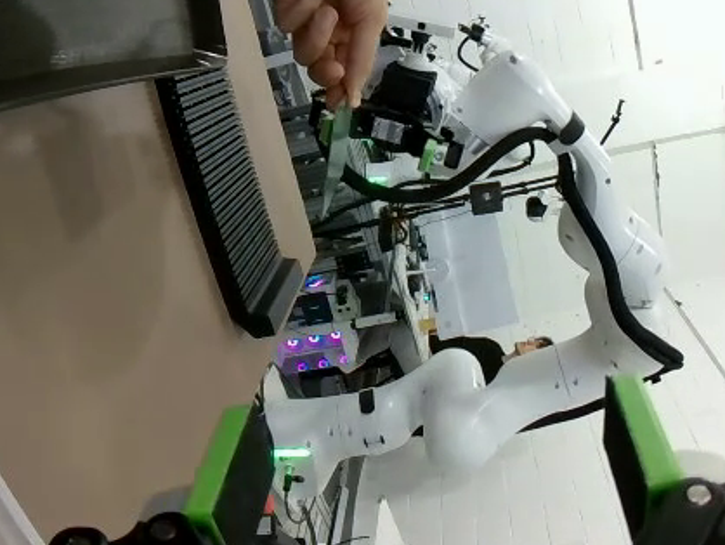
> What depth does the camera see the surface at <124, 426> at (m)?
0.487 m.
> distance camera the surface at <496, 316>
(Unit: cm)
I'd say 273.1 cm.
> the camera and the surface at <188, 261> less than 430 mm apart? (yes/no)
No.
